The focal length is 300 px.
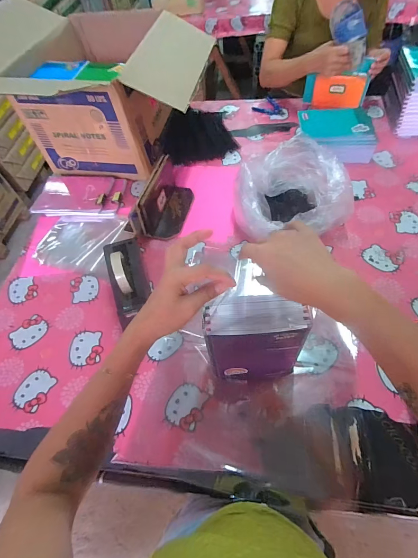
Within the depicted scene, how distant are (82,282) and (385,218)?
812 millimetres

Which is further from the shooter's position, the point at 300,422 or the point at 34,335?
the point at 34,335

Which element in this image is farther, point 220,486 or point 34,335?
point 34,335

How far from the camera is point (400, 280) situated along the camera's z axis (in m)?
0.701

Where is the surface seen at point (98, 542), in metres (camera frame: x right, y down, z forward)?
(-0.449, 1.068, 1.227)

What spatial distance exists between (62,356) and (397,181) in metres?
1.009

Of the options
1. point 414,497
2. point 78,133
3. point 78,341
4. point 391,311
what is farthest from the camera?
point 78,133

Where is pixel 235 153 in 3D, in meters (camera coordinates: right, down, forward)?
(0.088, -0.420, 1.014)

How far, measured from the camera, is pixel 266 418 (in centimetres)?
57.1

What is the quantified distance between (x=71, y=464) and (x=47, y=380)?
1.161 feet

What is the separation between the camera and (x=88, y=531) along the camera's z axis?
1.239 meters

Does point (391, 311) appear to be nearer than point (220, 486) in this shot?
Yes

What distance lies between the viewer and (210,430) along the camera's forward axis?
571 millimetres

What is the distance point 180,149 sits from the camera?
102.5cm

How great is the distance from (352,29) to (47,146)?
977 mm

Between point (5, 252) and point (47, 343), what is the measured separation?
175.7 centimetres

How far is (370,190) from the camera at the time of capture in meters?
0.870

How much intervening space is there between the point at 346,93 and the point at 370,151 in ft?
0.943

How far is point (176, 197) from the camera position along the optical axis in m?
0.910

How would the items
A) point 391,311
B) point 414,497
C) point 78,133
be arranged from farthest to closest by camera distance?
point 78,133 → point 414,497 → point 391,311

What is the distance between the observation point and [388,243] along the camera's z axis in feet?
2.492

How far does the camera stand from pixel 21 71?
3.075ft

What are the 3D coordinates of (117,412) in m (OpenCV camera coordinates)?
(-0.117, 0.171, 0.388)
